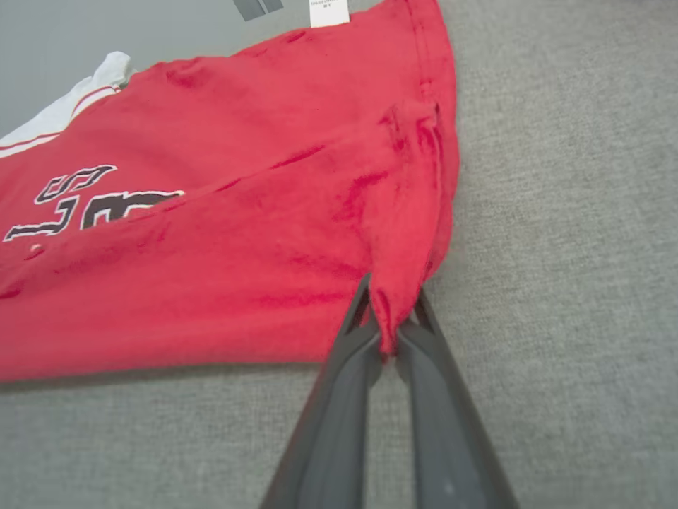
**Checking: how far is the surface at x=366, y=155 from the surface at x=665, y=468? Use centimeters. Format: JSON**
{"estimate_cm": 13.1}

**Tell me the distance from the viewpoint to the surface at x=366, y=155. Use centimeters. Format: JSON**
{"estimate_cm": 13.4}

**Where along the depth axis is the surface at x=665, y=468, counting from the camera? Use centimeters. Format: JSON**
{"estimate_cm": 7.9}

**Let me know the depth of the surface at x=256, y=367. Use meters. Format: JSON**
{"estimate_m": 0.133}

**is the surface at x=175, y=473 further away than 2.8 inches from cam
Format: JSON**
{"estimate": true}

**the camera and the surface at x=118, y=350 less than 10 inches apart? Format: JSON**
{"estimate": true}

